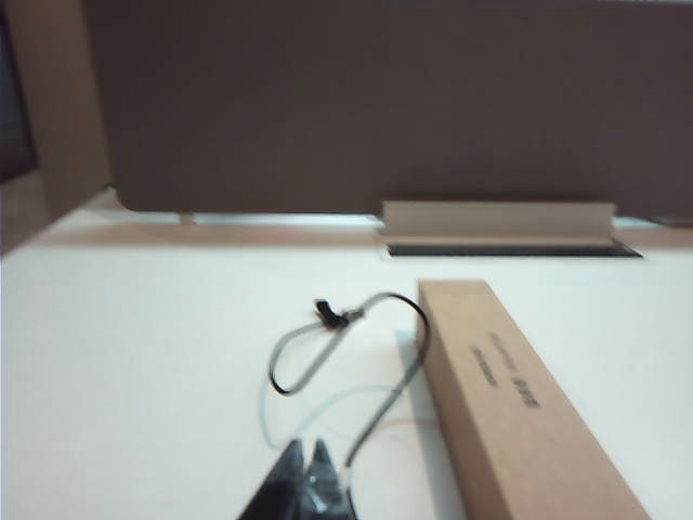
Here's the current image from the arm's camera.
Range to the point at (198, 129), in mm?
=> 753 millimeters
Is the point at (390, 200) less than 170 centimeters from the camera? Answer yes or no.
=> Yes
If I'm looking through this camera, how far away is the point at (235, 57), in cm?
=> 70.8 centimeters
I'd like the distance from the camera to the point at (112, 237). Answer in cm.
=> 75.1 centimeters
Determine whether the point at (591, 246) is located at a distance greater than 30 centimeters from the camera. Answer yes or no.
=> Yes
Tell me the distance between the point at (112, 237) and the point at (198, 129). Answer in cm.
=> 21.1 centimeters
